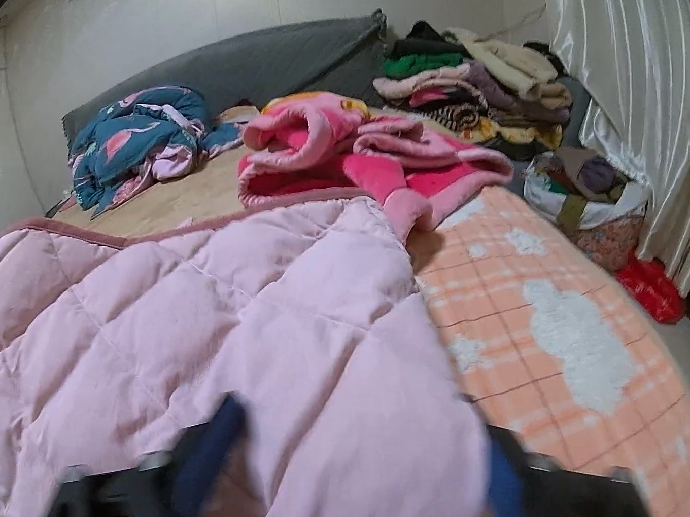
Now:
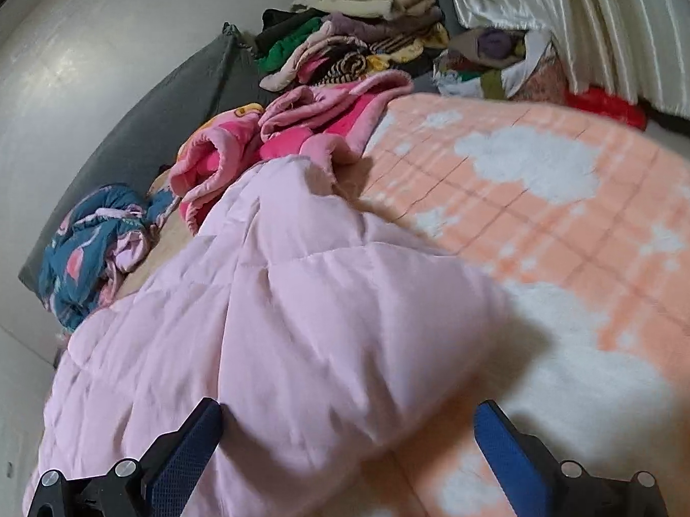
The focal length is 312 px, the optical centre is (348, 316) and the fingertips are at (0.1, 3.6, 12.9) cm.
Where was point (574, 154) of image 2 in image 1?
[617, 361]
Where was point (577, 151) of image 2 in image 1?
[620, 360]
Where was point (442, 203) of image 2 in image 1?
[486, 338]
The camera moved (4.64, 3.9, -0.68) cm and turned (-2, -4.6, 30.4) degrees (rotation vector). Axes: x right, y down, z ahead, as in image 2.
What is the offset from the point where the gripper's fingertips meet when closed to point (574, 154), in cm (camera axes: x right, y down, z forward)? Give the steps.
In image 1: (617, 361)
Lens distortion: too large to triangulate
Depth by eye ≈ 18.0 cm
Right of the camera ≈ 18.6 cm
Down from the camera ≈ -13.4 cm
From the fingertips = (right, down, depth) - fingertips = (18.6, -13.4, 18.0) - (0.1, 3.6, 12.9) = (18.5, -17.0, 5.1) cm
Would closing now pinch that exact spot? no
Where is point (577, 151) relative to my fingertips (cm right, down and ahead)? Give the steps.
In image 1: (620, 360)
Lens distortion: too large to triangulate
Depth by eye ≈ 17.9 cm
Right of the camera ≈ 19.0 cm
Down from the camera ≈ -13.7 cm
From the fingertips = (right, down, depth) - fingertips = (19.0, -13.7, 17.9) - (0.1, 3.6, 12.9) = (18.9, -17.3, 5.0) cm
Would closing now pinch that exact spot? no
